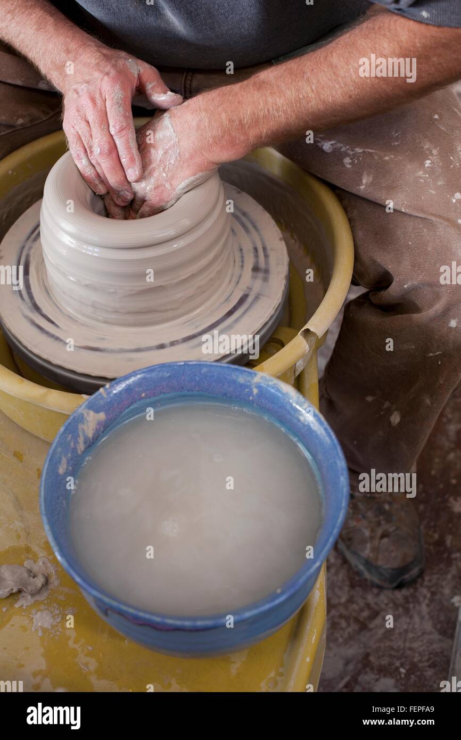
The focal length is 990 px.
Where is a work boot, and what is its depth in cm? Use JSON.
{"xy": [383, 539], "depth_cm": 161.4}
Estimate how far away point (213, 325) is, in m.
1.312
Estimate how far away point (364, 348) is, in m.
1.466
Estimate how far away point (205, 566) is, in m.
1.064
